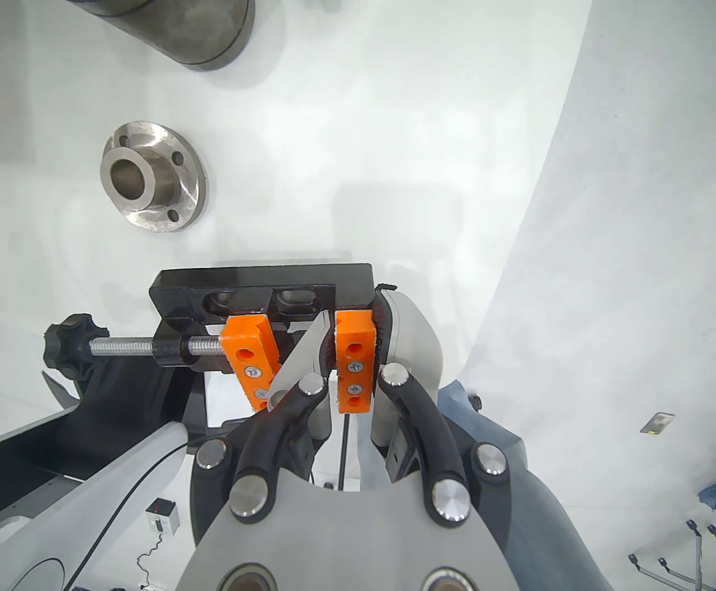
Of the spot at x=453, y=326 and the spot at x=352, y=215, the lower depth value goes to the spot at x=352, y=215.
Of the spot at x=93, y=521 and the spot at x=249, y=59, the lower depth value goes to the spot at x=249, y=59.
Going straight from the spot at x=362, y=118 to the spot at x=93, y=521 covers 0.54 m.
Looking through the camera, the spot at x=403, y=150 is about 0.14 m away.
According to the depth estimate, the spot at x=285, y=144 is 0.14 m from the camera.
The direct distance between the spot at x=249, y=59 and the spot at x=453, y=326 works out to 0.19 m.
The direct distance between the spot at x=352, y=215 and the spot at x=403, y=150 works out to 0.04 m.
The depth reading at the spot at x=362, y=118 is 0.13 m.
